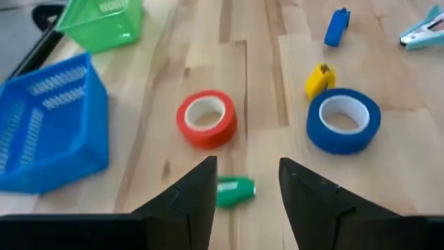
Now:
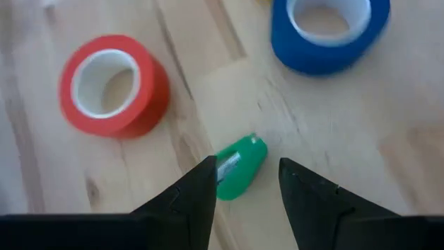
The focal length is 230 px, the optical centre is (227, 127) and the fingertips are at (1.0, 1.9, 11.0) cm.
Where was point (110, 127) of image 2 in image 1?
[195, 135]
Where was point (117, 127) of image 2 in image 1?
[198, 136]
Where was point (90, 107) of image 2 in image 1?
[190, 122]
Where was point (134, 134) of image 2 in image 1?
[205, 147]
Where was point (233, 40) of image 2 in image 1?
[283, 116]
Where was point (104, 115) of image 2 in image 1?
[195, 129]
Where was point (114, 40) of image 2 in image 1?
[218, 93]
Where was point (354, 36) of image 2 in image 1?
[356, 131]
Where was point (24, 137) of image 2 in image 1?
[143, 127]
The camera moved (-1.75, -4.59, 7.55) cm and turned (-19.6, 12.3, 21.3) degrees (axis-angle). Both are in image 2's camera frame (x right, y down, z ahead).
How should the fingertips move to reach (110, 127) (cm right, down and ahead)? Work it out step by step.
In image 1: (195, 135)
Lens distortion: small
Corrected for the turn = (195, 135) rotated by (19.6, -12.3, -21.3) degrees = (131, 76)
Disparity in y = 76 - 127 = -51 px
Pixels from centre = 76 - 127 = -51 px
Depth = (focal length · move down - pixels from centre · move ahead) / disparity = (230 · (-4.59) - (-51) · 7.55) / (-51) = (-1055.7 - (-385.05)) / (-51) = -670.65 / (-51) = 13.2 cm
Right of the camera = (x - centre x) · depth / focal length = (110 - 227) · 13.2 / 230 = -6.7 cm
Down from the camera = (y - centre y) · depth / focal length = (127 - 127) · 13.2 / 230 = 0.0 cm
From the fingertips = (right, down, depth) - fingertips = (-6.7, 0.0, 13.2) - (1.0, 1.9, 11.0) = (-7.7, -1.9, 2.2) cm
Between the fingers? no
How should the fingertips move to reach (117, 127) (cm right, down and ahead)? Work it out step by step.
In image 1: (198, 136)
Lens distortion: small
Corrected for the turn = (198, 136) rotated by (19.6, -12.3, -21.3) degrees = (135, 76)
Disparity in y = 76 - 127 = -51 px
Pixels from centre = 76 - 127 = -51 px
Depth = (focal length · move down - pixels from centre · move ahead) / disparity = (230 · (-4.59) - (-51) · 7.55) / (-51) = (-1055.7 - (-385.05)) / (-51) = -670.65 / (-51) = 13.2 cm
Right of the camera = (x - centre x) · depth / focal length = (117 - 227) · 13.2 / 230 = -6.3 cm
Down from the camera = (y - centre y) · depth / focal length = (127 - 127) · 13.2 / 230 = 0.0 cm
From the fingertips = (right, down, depth) - fingertips = (-6.3, 0.0, 13.2) - (1.0, 1.9, 11.0) = (-7.3, -1.9, 2.2) cm
Between the fingers? no
